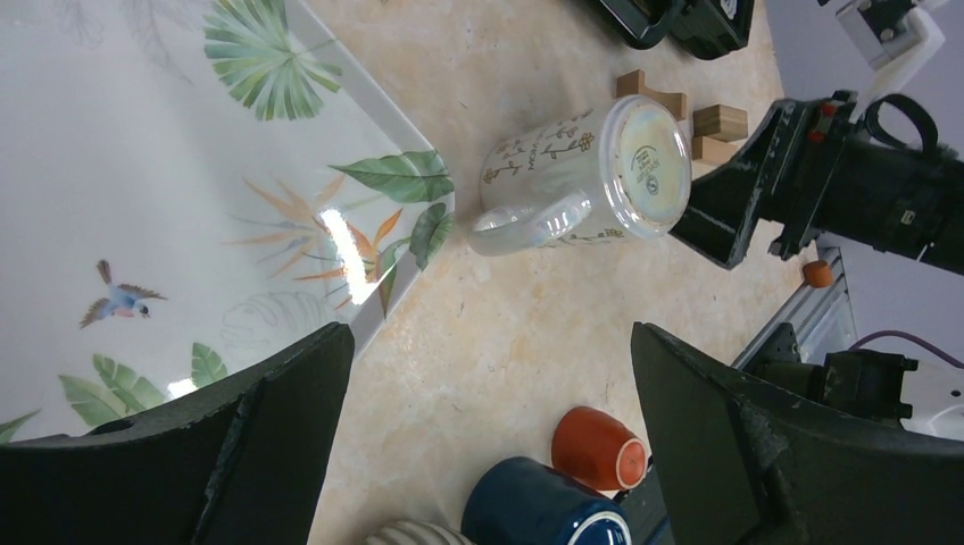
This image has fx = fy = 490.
Operator: Quick one, camera's view: which side of the mug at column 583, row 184 is farther from the gripper, left or right?
Robot: Right
Operator: If the robot's rightward approach in the camera view was meant to end in line with the mug, which error did it make, overshot or stopped short?
Robot: Stopped short
